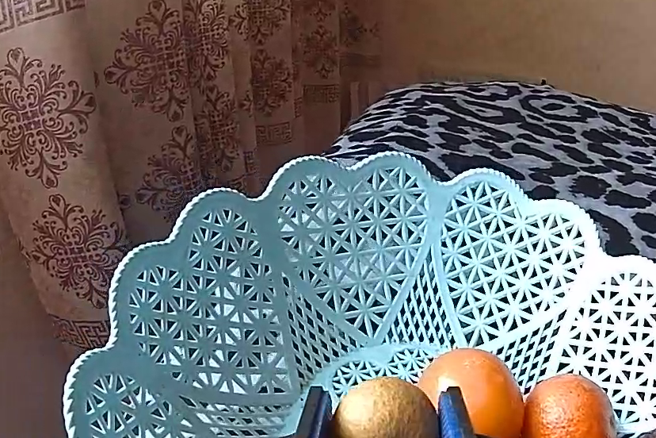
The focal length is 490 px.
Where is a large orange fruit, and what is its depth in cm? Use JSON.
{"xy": [489, 389], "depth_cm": 15.2}
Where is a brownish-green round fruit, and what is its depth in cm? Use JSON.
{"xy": [383, 432], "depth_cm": 11.0}
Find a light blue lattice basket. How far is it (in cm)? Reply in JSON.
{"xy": [344, 278], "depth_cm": 20.1}
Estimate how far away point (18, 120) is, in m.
0.363
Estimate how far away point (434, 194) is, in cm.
20.8
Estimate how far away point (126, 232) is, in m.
0.497
